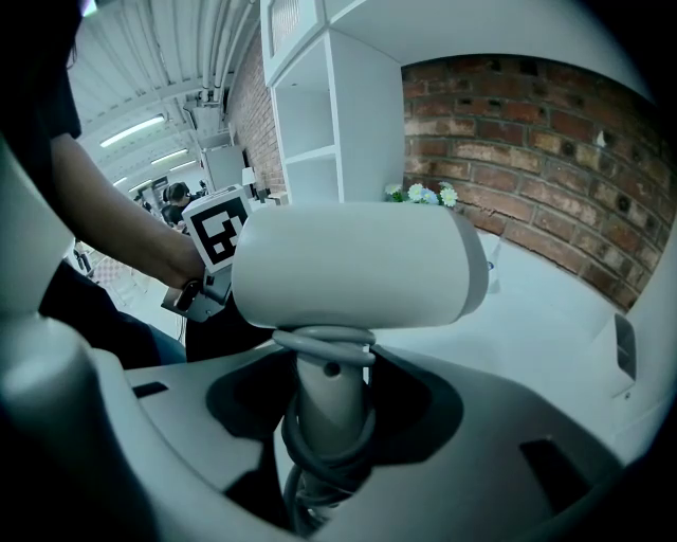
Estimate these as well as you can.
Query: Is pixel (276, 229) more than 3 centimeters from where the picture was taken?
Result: Yes
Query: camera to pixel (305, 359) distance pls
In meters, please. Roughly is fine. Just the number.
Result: 0.07
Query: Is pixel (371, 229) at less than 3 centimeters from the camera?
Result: No
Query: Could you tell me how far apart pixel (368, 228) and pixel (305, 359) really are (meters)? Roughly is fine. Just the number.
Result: 0.07
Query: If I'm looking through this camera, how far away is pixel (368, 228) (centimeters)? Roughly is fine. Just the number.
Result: 6
